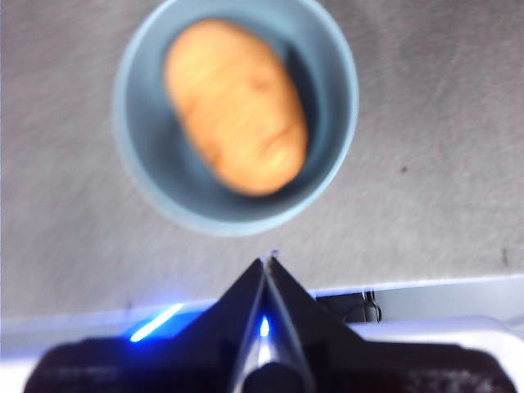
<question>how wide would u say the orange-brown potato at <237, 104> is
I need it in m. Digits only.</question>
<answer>0.061</answer>
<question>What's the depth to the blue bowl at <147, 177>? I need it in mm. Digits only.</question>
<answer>194</answer>
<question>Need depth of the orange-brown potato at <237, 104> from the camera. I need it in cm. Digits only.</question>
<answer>17.3</answer>
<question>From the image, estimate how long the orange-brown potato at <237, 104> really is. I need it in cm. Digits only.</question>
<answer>9.4</answer>
